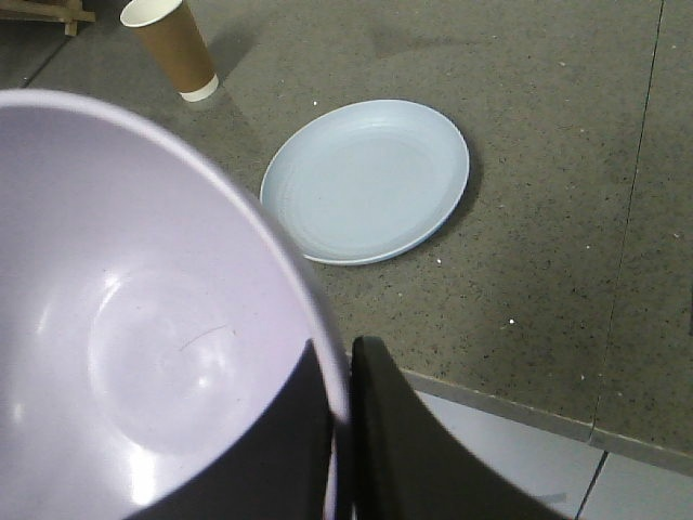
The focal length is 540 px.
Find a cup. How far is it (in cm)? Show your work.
Position in the image: (165, 26)
Edges: (156, 59), (196, 26)
Apparent span = √((196 − 156)² + (59 − 26)²) = 52 px
True span ≈ 6.7 cm
Distance = focal length × true span / apparent span = 540 × 6.7 / 52 = 69.6 cm
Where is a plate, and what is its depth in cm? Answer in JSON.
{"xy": [364, 183], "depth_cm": 57.0}
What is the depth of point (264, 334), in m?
0.142
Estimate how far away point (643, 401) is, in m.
0.386
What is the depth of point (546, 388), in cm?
40.9
